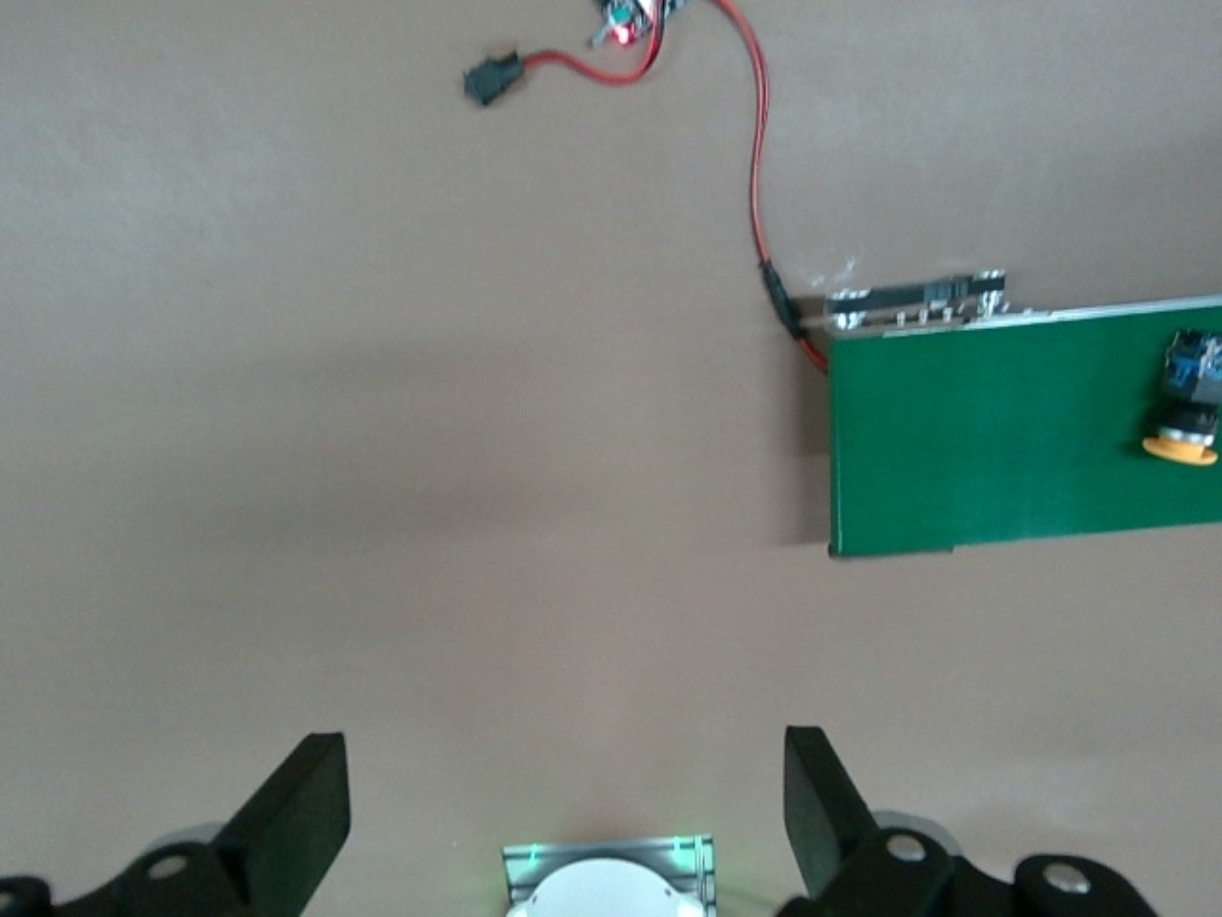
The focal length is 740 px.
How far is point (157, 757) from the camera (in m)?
0.65
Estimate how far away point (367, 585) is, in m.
0.59
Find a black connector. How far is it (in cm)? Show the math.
Location: (485, 81)
Opposite edges: (468, 96), (518, 55)
Size in pixels = √((518 − 468)² + (96 − 55)²) = 65 px
Physical size ≈ 4.0 cm
Depth = focal length × physical size ÷ size in pixels = 740 × 4.0 ÷ 65 = 45.5 cm
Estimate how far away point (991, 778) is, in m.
0.65
